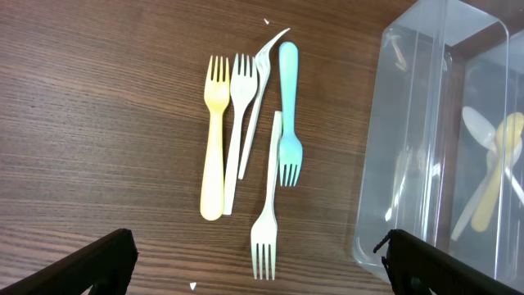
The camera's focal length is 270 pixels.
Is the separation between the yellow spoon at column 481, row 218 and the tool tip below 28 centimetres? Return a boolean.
false
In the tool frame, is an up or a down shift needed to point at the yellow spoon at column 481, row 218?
It's down in the gripper's frame.
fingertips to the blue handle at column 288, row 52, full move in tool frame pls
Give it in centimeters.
It's 2.9 centimetres to the right, 3.8 centimetres up and 23.7 centimetres forward in the gripper's frame.
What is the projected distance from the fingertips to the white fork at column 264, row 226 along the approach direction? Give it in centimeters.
That'd be 13.2 centimetres.
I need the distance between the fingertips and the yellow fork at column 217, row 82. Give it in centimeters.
The yellow fork at column 217, row 82 is 20.7 centimetres away.
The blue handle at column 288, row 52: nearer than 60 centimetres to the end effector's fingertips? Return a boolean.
true
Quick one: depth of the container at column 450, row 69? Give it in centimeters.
About 35.7 centimetres.
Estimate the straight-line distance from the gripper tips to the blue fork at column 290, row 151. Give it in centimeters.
The blue fork at column 290, row 151 is 18.3 centimetres away.
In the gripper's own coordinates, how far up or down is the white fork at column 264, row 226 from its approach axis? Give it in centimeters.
For the arm to point straight at the white fork at column 264, row 226, its up/down shift in the tool frame is 11.3 centimetres down.
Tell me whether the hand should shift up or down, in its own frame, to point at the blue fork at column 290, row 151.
To aim directly at the blue fork at column 290, row 151, the end effector must shift, in its own frame, down.
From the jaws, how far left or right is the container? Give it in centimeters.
25.6 centimetres to the right.
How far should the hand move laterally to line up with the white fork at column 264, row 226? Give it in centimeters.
I'd say 0.3 centimetres to the right.
